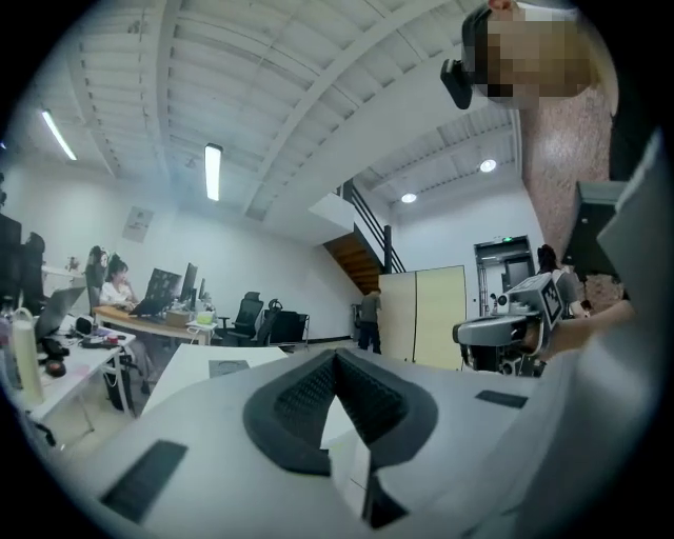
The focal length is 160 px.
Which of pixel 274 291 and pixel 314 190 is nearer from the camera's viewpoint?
pixel 314 190

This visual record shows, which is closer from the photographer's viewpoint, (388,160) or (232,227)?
(232,227)

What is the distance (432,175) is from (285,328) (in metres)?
9.088

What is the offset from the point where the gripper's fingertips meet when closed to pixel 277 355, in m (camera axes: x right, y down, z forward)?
(-0.427, 0.520, 0.849)

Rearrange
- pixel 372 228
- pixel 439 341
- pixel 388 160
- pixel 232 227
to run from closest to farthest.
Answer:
pixel 439 341
pixel 232 227
pixel 372 228
pixel 388 160

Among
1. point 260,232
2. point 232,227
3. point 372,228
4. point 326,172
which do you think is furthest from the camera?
point 372,228

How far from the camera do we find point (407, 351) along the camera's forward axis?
134.72 inches

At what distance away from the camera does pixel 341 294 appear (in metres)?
5.843

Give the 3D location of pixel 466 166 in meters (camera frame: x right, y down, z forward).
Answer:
(5.940, -4.887, 5.517)

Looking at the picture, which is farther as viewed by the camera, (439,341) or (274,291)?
(274,291)

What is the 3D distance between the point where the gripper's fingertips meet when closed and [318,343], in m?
5.103

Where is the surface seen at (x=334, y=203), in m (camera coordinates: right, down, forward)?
(-0.121, -1.532, 3.478)

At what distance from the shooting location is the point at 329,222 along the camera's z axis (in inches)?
136.05

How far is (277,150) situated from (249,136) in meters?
0.560

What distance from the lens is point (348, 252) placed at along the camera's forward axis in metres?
5.215

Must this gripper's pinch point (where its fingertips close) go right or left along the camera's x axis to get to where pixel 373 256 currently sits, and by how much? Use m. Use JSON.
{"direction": "right", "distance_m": 1.012}

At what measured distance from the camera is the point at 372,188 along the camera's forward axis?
7.484 metres

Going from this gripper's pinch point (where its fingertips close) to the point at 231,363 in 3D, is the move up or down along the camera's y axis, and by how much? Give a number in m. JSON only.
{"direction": "down", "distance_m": 0.345}

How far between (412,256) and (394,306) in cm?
472.6

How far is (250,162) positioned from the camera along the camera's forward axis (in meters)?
2.246

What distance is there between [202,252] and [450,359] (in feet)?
19.487

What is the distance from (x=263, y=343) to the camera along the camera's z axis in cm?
216.1

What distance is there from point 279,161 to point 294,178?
16.36 inches

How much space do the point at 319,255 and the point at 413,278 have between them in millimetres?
3096

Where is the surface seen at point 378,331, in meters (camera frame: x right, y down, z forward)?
(1.062, 1.661, 4.121)

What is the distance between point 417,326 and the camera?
3368 mm

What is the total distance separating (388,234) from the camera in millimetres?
5194
